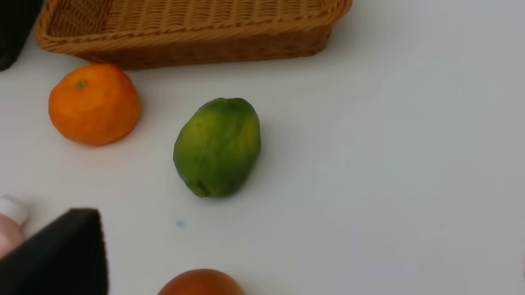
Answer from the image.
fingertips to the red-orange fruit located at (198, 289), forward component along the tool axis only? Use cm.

17.6 cm.

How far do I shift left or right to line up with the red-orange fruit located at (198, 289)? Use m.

0.059 m to the left.

